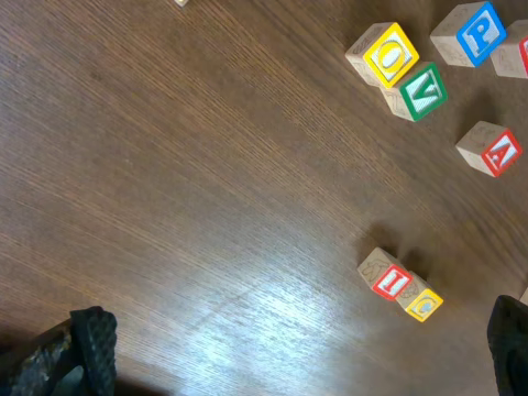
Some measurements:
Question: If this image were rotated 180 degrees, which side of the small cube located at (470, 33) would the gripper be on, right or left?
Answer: right

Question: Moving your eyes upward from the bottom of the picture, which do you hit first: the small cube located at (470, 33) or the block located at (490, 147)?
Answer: the block

